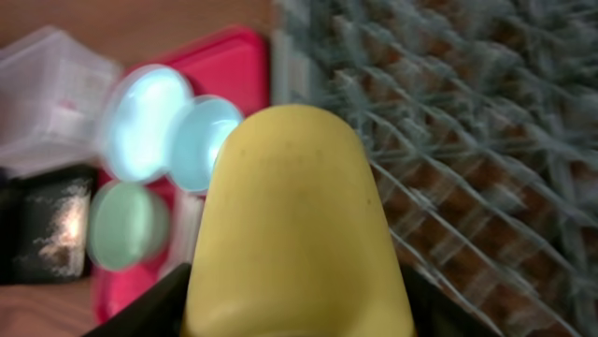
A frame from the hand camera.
### Say whether point <275, 192> sits closer to the lens than point <187, 209> does. Return a boolean.
true

### Can you tell if point <216, 121> is more than 30 cm away from the camera? Return a boolean.
true

### Find any cup and give the pixel.
<294, 215>

